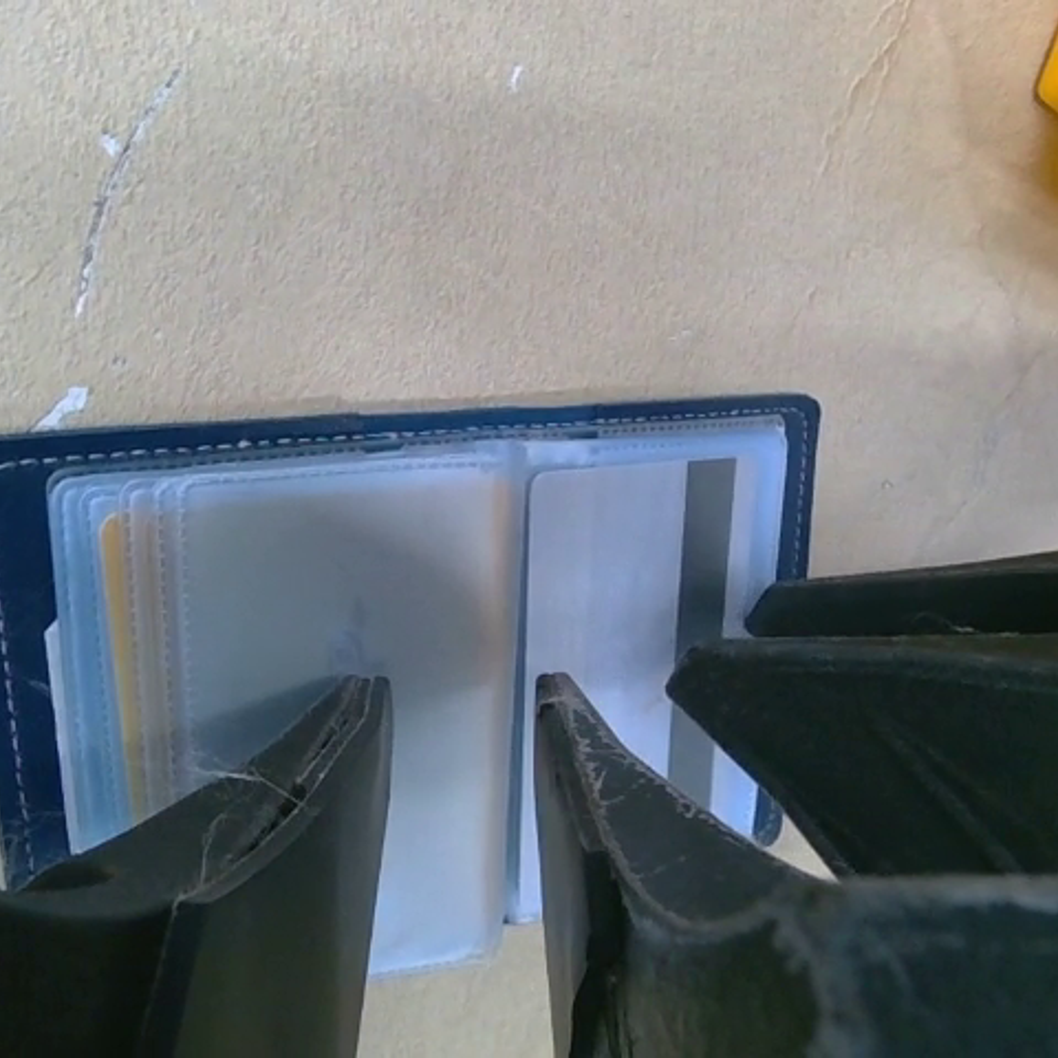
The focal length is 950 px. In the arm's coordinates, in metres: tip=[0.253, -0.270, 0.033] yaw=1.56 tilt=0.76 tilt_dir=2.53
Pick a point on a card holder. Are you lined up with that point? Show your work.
Card holder: pixel (457, 552)
Going straight down, the gripper lands at: (402, 652)
Gap right in the picture ≈ 0.011 m
Gap up in the picture ≈ 0.017 m
Picture right, in the arm's axes = (cos(yaw), sin(yaw)) = (cos(1.56), sin(1.56)) = (0.011, 1.000)
Picture up, in the arm's axes = (-sin(yaw), cos(yaw)) = (-1.000, 0.011)
Move = gap right × picture right + gap up × picture up = 0.011 × (0.011, 1.000) + 0.017 × (-1.000, 0.011) = (-0.017, 0.011) m
Goal = tip + move = (0.253, -0.270) + (-0.017, 0.011) = (0.236, -0.259) m
Distance to move = √((-0.017)² + 0.011²) = 0.02025 m
Lined up (within 0.02 m)? 0.02025 ≥ 0.02, so no
